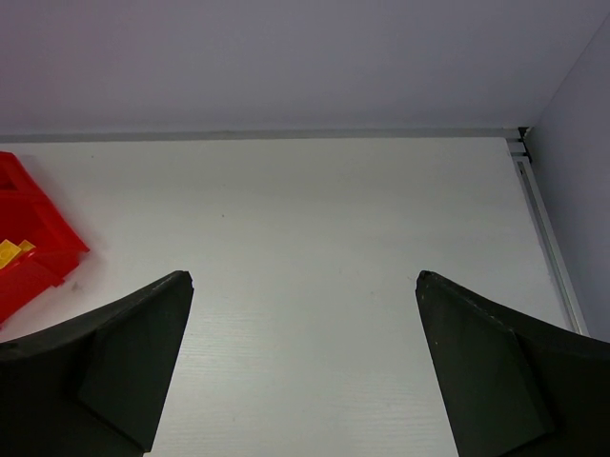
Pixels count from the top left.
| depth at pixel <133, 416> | 10.3 cm |
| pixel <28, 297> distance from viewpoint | 47.5 cm |
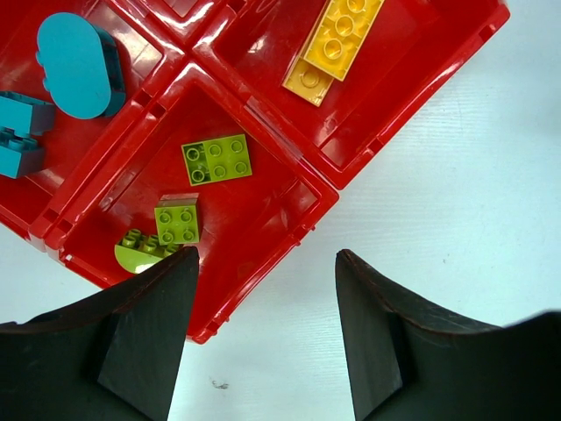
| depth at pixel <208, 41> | 17.9 cm |
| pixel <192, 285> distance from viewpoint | 14.1 cm |
